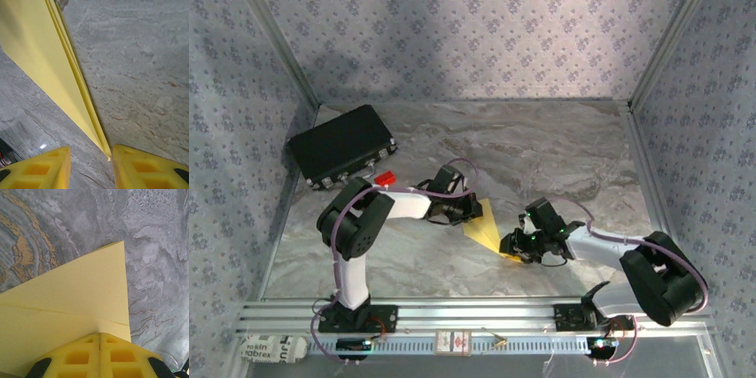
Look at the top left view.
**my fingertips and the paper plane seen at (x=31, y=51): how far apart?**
8.5 centimeters away.

